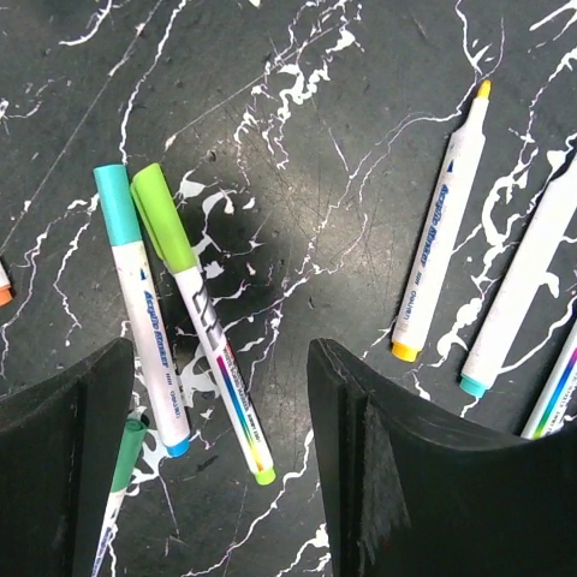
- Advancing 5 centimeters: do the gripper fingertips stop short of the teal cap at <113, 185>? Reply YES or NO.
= YES
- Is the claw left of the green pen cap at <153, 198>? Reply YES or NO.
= NO
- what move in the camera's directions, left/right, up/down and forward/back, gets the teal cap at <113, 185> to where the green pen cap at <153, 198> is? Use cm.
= right by 1.5, down by 0.5, back by 0.0
